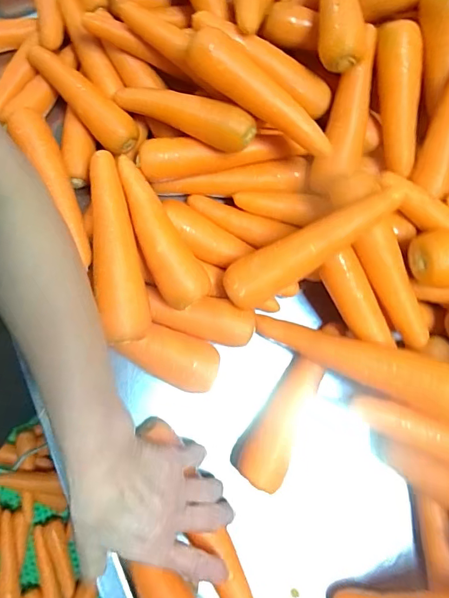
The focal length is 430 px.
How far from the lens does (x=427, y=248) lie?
0.42 meters

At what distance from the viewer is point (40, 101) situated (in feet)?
1.58

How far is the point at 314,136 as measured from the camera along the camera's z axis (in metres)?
0.41

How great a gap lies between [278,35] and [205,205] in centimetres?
21.5

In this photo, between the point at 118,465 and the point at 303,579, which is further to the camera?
the point at 303,579

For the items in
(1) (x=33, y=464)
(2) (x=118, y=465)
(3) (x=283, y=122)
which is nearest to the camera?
(2) (x=118, y=465)

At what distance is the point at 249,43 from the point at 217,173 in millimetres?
147

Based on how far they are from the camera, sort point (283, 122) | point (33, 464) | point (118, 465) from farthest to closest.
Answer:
point (33, 464) > point (283, 122) > point (118, 465)

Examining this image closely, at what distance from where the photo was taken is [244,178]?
480mm

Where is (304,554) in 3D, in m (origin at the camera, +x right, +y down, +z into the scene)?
(0.069, 0.226, 0.492)

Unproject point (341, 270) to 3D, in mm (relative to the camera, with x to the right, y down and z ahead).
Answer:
(110, -37, 438)

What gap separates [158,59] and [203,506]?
44.5 cm

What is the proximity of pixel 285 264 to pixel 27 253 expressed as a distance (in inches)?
9.25

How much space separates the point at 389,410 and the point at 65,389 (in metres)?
0.28

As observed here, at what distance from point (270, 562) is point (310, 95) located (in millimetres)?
464

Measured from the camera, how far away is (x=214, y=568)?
0.41 m

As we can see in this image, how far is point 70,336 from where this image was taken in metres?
0.32

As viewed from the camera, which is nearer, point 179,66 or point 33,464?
point 179,66

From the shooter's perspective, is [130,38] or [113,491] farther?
[130,38]

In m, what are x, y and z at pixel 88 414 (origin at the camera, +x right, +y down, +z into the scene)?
(-0.103, 0.077, 0.335)

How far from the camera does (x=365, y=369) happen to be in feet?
1.42

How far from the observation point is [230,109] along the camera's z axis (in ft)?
1.33

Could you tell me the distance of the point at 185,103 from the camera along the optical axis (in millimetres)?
415
